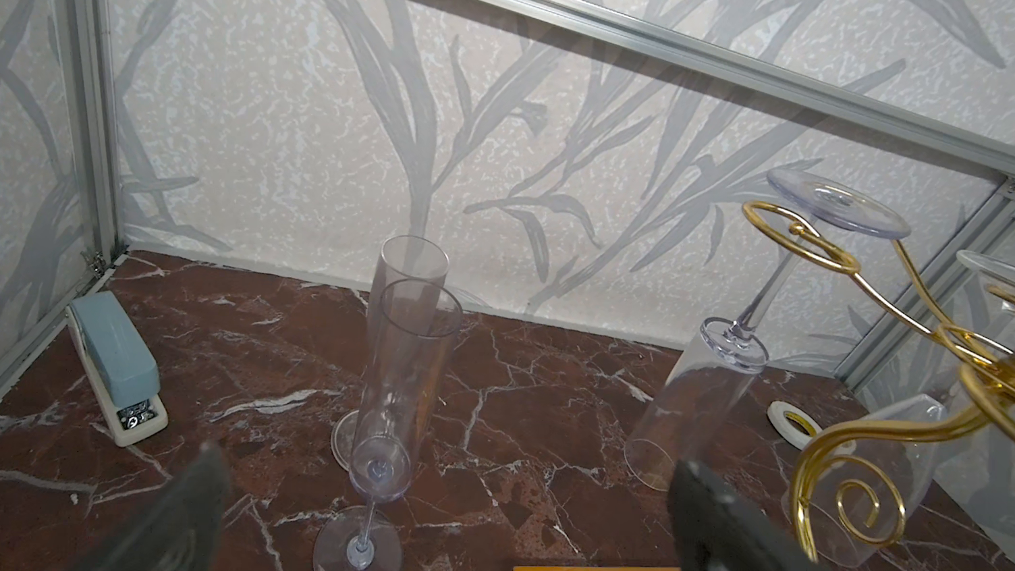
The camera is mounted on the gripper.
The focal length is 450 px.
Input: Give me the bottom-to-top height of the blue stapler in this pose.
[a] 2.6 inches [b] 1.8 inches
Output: a
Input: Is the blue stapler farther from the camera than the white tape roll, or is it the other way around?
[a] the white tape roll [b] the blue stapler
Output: a
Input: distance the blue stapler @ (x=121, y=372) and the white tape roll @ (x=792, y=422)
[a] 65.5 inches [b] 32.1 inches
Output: b
